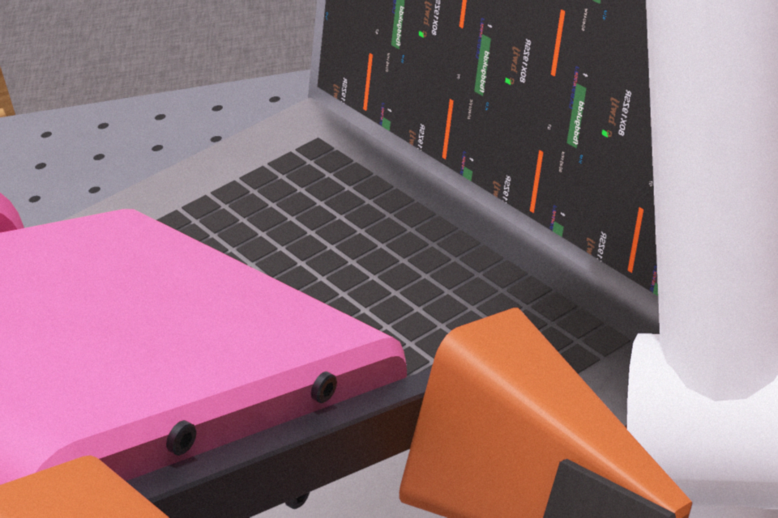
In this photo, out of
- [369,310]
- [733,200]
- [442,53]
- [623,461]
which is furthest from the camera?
[442,53]

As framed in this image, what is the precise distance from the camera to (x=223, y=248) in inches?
38.63

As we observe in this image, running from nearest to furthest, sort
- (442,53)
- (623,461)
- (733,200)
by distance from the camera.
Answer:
(623,461)
(733,200)
(442,53)

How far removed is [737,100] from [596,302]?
0.34 m

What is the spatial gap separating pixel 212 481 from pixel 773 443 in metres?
0.37

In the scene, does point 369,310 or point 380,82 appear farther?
point 380,82

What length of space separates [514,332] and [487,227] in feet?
2.14

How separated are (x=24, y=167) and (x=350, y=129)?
199 mm

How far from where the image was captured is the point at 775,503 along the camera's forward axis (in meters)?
0.61

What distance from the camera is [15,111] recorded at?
8.066 ft

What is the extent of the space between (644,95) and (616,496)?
1.957 feet

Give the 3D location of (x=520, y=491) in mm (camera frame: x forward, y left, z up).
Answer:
(298, -21, -37)

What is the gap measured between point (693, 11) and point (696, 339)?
0.356 ft

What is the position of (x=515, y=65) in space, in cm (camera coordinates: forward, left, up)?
(93.8, -6.3, 9.8)

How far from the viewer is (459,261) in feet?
3.10

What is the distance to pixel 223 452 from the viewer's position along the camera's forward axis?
0.882 feet

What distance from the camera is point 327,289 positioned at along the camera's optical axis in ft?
3.08

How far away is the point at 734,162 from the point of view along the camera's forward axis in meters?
0.57

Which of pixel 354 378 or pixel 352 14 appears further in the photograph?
pixel 352 14

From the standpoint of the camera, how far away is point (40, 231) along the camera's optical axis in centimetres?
31.3

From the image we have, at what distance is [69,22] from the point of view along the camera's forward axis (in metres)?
2.64

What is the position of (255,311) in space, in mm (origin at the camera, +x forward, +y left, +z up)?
(303, 22, -8)

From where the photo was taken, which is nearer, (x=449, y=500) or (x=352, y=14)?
(x=449, y=500)
